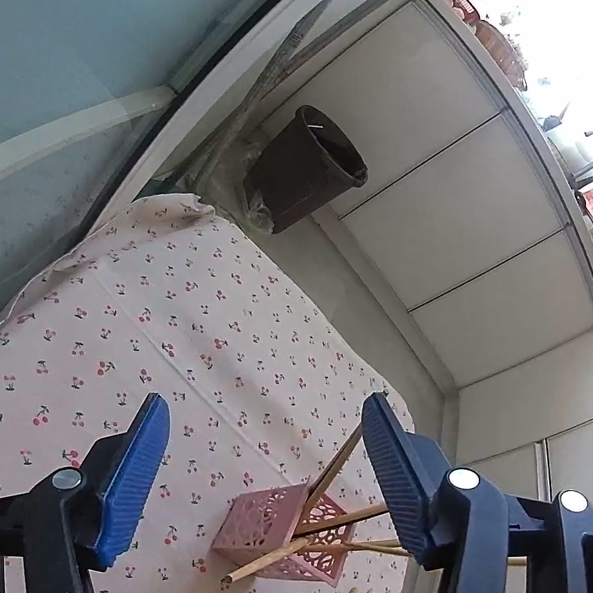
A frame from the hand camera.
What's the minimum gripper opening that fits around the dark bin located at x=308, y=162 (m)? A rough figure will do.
0.21 m
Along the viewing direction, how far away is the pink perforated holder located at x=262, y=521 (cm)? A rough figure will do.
31 cm
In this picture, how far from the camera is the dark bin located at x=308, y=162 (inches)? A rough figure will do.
35 in
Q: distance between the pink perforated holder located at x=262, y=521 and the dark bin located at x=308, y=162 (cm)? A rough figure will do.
79 cm
